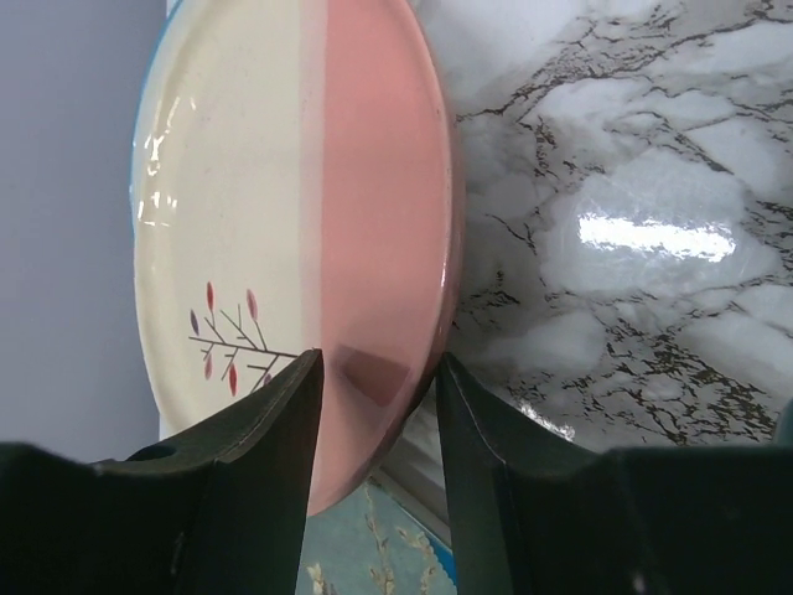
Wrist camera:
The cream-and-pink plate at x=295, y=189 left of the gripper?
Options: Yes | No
Yes
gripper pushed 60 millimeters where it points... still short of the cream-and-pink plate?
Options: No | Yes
Yes
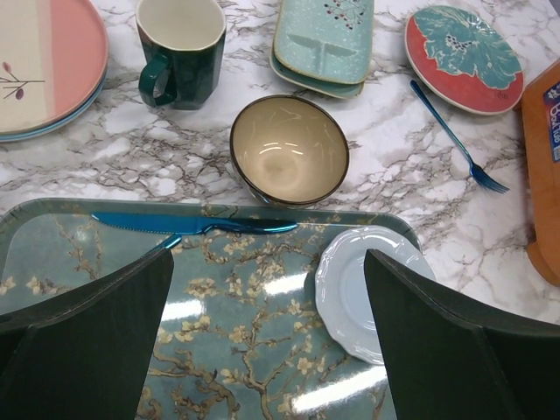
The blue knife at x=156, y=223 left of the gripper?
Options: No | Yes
Yes
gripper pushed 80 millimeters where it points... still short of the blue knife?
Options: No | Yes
Yes
